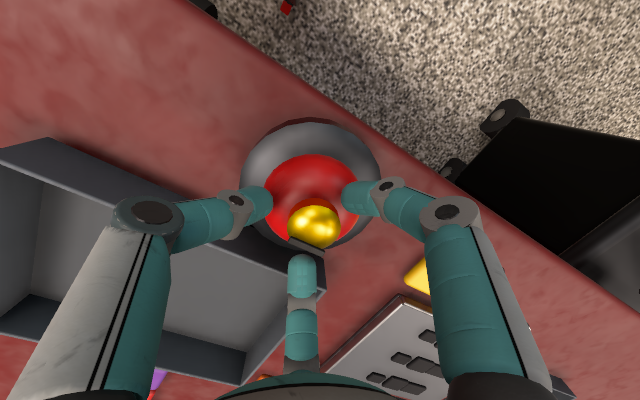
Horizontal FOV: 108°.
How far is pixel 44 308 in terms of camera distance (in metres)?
0.25

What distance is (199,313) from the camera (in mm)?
287

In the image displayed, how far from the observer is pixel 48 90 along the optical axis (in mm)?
171

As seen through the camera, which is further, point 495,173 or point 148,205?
point 495,173

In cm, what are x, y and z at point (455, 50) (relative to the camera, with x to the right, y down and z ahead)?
(52.9, -58.3, 91.8)

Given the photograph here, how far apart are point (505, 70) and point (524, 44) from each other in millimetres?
99

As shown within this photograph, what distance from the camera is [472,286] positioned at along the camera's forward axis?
6.6 cm

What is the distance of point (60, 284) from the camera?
25.2 cm

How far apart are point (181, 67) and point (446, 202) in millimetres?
194

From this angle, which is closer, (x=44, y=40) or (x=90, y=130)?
(x=44, y=40)

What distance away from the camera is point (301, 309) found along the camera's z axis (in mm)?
161

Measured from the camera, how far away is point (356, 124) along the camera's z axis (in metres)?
0.20

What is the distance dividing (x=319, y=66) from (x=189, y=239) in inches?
38.58

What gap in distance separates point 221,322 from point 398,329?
234 mm

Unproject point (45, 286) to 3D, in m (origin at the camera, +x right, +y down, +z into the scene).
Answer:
(-0.294, 0.093, 0.252)

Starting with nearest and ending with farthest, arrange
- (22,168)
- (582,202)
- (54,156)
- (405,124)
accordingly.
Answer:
(22,168) → (54,156) → (582,202) → (405,124)

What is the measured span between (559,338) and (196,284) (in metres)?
0.54

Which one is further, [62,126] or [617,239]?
[617,239]

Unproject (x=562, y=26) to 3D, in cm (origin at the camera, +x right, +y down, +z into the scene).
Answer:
(93.0, -66.5, 90.2)

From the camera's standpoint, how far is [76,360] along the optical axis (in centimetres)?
4.7

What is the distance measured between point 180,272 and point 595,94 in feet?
5.43

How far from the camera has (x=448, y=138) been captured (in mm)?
1084

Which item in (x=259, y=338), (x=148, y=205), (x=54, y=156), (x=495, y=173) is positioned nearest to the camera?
(x=148, y=205)
